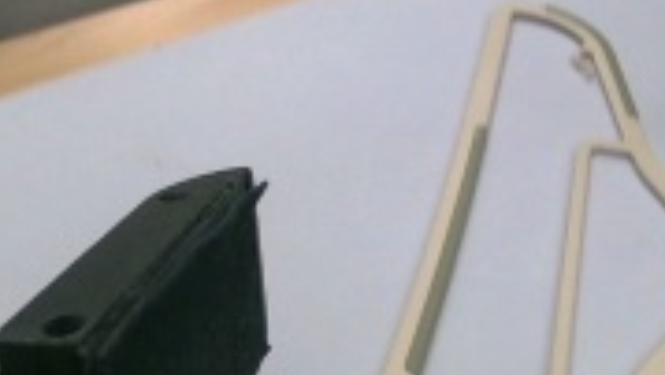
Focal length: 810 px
<question>Identify whichever of pixel column 195, row 146 and pixel column 425, row 276 lies farther from the camera.</question>
<answer>pixel column 195, row 146</answer>
<question>Identify whichever of pixel column 310, row 191 and pixel column 243, row 24 lies farther from the camera.</question>
<answer>pixel column 243, row 24</answer>
<question>Identify whichever of pixel column 440, row 46 and pixel column 35, row 269 lies farther from the camera.</question>
<answer>pixel column 440, row 46</answer>
